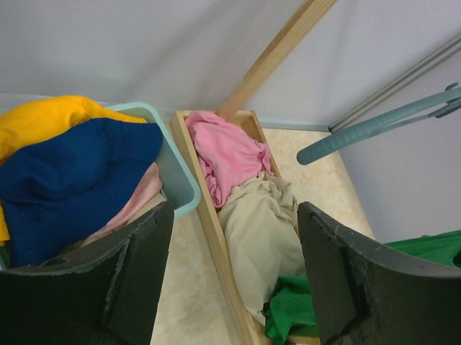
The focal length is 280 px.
**After a horizontal flip (left swapped with right), which half of the image would the navy blue fabric bucket hat at x=65, y=172 be in, left or right?
A) left B) right**
B) right

**To push the navy blue fabric bucket hat at x=65, y=172 off the nearer of the photo's left and right edges, which side of it do I poke, right or left?
A) left B) right**
B) right

